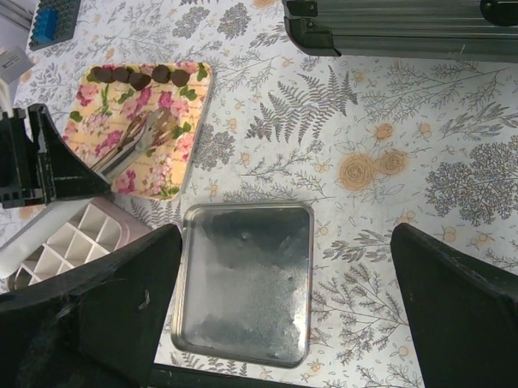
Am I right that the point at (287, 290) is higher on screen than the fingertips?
Nope

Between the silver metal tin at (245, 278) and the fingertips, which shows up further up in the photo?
The fingertips

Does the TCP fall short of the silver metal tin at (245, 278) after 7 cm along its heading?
Yep

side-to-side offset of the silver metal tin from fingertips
5.2 cm to the left

